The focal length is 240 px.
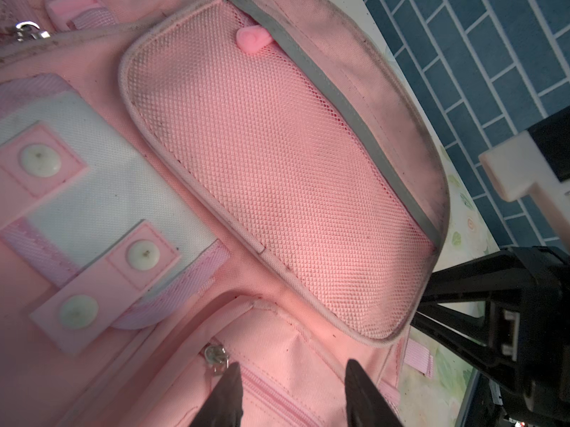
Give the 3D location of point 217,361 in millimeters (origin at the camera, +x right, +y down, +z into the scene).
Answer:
(-34, 72, 120)

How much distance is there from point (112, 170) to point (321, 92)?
0.134 m

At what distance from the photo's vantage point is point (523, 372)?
0.380 ft

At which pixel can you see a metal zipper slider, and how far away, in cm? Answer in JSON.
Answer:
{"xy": [214, 356], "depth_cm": 12.0}

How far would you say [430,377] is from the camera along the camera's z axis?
0.924 feet

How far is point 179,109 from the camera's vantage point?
14.1 cm

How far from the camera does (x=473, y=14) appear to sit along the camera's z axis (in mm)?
441

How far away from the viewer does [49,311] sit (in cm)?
10.1

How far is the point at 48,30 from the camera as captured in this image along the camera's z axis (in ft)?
0.497

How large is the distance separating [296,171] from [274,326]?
0.289 feet

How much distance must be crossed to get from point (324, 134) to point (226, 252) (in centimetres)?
9.7

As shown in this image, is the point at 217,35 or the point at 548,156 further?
the point at 217,35

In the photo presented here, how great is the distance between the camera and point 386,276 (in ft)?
0.510

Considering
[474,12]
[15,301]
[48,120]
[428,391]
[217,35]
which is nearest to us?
[15,301]

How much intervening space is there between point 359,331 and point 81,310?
0.141 meters

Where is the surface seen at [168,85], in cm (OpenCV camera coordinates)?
(-6.6, -6.8, 14.4)

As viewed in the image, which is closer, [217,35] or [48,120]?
[48,120]

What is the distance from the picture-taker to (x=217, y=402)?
0.225 feet
